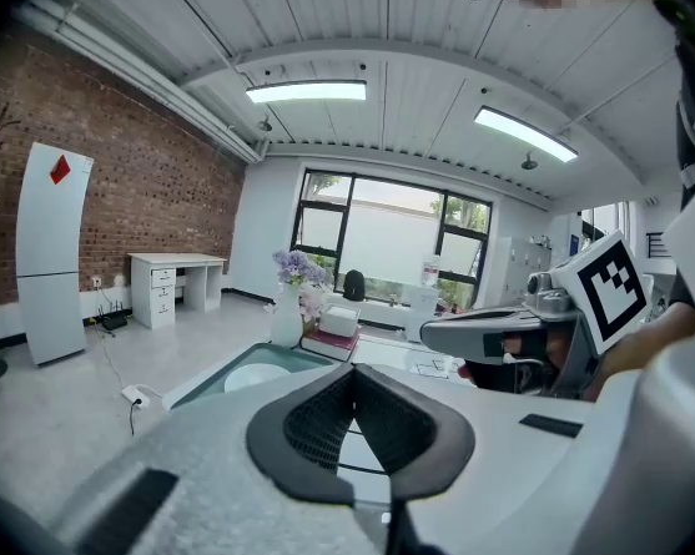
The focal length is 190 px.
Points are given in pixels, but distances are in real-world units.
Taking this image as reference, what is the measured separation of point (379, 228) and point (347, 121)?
1769 mm

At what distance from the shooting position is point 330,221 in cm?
331.0

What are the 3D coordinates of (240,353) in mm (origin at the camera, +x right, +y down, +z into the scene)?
(-283, 202, 444)

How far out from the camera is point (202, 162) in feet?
7.00

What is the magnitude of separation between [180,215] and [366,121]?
2.84 meters

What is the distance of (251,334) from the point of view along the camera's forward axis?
205.7 centimetres

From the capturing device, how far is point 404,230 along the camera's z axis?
124.48 inches

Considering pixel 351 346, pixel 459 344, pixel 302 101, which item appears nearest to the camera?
pixel 459 344

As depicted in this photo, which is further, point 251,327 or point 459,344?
point 251,327

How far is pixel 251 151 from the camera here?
101.49 inches

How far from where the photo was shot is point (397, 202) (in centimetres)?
313.5

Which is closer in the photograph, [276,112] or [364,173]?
[276,112]

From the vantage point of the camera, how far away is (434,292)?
254.0cm

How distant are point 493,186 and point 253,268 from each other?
451.8 centimetres

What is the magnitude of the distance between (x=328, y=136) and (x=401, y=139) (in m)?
1.15

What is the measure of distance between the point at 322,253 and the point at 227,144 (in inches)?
96.80

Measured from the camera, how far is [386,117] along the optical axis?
1.93 metres

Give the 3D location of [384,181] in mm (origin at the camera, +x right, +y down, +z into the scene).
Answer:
(668, -1728, 3120)

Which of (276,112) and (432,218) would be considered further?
(432,218)

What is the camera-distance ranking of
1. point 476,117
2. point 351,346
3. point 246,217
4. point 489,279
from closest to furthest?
point 351,346, point 476,117, point 489,279, point 246,217

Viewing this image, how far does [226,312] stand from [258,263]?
1102 mm

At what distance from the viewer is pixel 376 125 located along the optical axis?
2122 mm

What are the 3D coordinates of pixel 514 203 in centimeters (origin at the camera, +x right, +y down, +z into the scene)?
(308.5, -134.9, 264.4)
